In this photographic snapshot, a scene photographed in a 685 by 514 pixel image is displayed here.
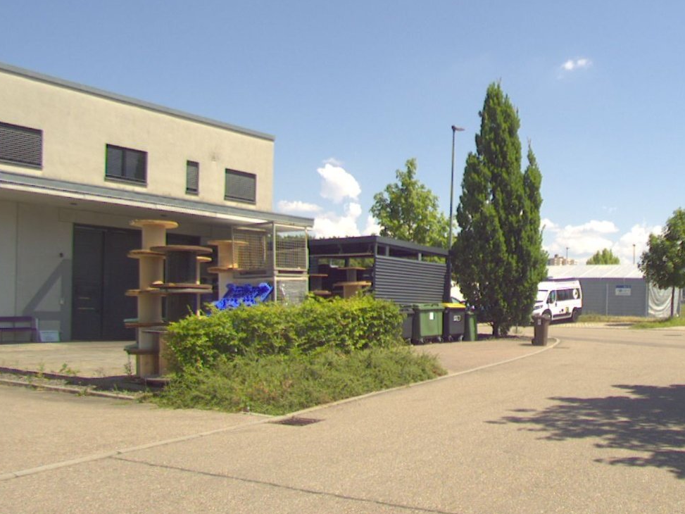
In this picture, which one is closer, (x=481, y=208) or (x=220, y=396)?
(x=220, y=396)

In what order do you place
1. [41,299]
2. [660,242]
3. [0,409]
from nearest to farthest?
[0,409], [41,299], [660,242]

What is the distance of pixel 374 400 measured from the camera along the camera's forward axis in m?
10.8

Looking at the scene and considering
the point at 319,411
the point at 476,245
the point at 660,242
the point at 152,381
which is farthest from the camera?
the point at 660,242

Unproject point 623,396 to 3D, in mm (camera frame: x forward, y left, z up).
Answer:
(10382, -4400, -2117)

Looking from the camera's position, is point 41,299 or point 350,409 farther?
point 41,299

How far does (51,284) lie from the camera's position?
26.9m

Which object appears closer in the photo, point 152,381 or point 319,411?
point 319,411

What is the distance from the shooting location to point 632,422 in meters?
8.07

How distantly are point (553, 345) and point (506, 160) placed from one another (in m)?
6.80

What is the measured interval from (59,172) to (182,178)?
4.77 meters

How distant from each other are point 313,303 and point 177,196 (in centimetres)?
1859

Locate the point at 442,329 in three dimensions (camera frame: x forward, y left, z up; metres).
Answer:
(23.59, -3.42, -2.40)

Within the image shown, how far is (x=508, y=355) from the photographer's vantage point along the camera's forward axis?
61.3 ft

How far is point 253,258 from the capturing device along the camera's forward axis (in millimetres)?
13727

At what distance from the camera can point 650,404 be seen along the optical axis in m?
9.37

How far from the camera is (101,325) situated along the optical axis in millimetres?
28323

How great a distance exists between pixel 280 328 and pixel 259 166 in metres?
22.0

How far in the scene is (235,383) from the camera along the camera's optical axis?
1074 centimetres

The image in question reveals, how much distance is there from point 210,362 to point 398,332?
448 cm

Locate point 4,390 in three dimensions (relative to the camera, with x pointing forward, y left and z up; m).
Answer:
(14.41, 6.24, -2.47)

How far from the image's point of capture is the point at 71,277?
89.9ft

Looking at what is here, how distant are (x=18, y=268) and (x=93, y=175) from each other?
424 centimetres
